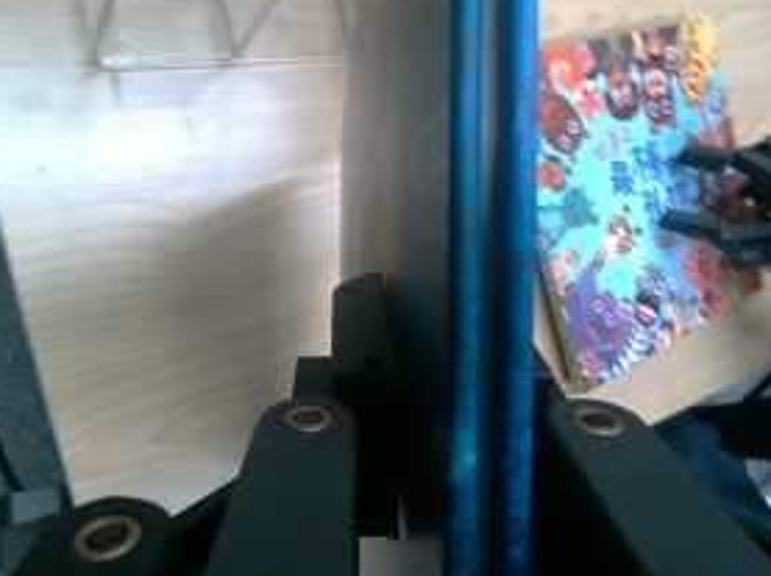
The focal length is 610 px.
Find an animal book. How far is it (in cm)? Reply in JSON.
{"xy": [638, 282], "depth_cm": 49.2}
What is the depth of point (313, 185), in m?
0.38
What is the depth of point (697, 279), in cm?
52.8
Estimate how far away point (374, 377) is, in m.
0.09
